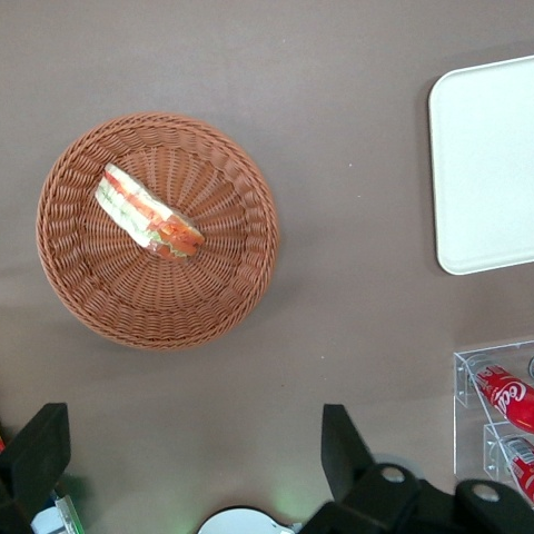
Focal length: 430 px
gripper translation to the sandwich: left: 0.074m, up: 0.066m and forward: 0.309m
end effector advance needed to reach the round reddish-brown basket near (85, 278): 0.408m
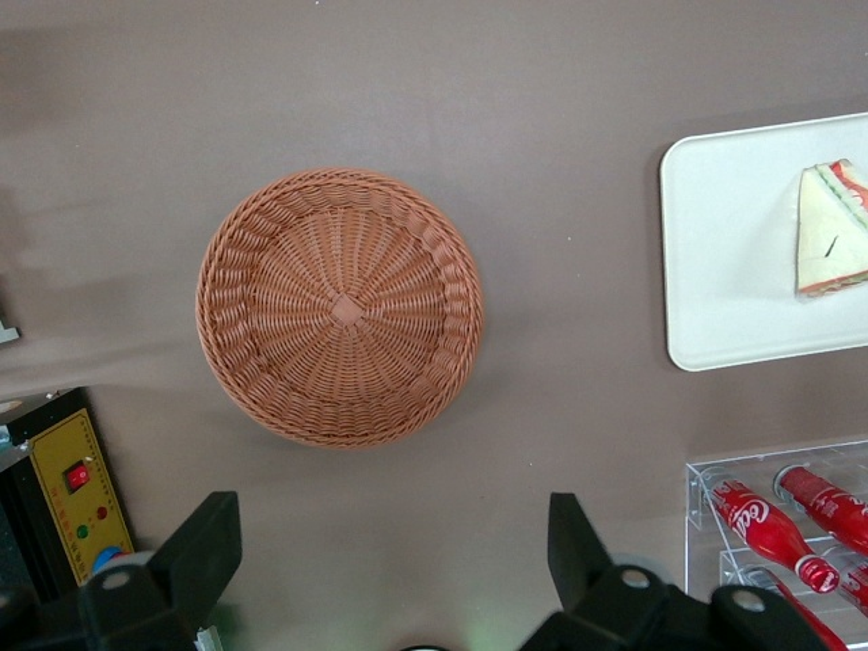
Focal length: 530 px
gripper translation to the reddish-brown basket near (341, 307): left: 0.092m, up: 0.010m and forward: 0.425m
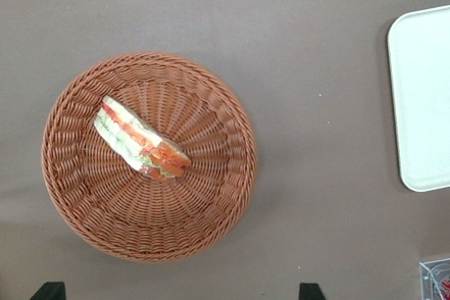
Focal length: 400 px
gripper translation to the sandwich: left: 0.073m, up: 0.028m and forward: 0.319m
